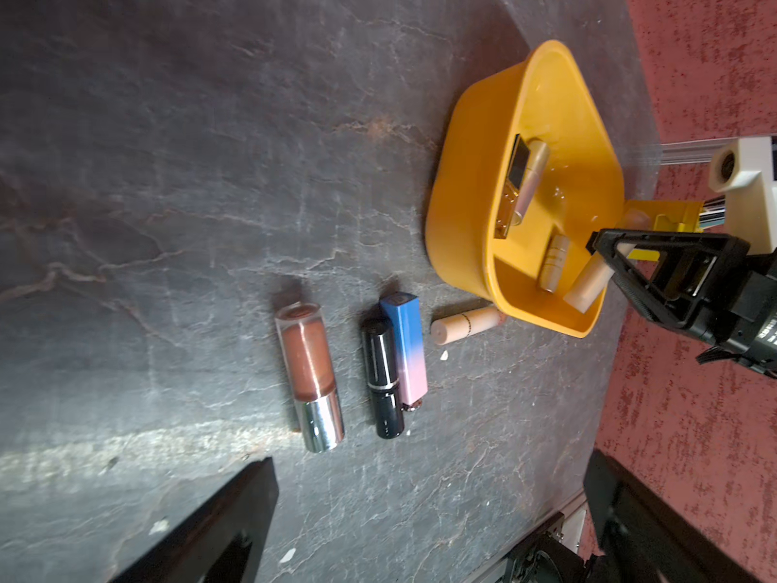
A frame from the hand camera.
1. If the beige tube at pixel (466, 327) and the silver cap at pixel (321, 423) are sorted by x with reverse=True, which ends up last, the silver cap at pixel (321, 423) or the beige tube at pixel (466, 327)?
the silver cap
2. From the camera's point of view, which way should the gripper move to get away from the silver cap at pixel (321, 423), left or right?
right
3. If someone said the pale beige lipstick at pixel (588, 285) is to the right of the beige tube at pixel (466, 327) in this photo, would they be wrong?
no
4. Suppose scene points in front of the lens get negative z values. Which object's z is the minimum of the two, the silver cap at pixel (321, 423) or the pale beige lipstick at pixel (588, 285)?
the pale beige lipstick
5. If someone accidentally deleted half the image and the pale beige lipstick at pixel (588, 285) vanished, which half went, left or right?
right
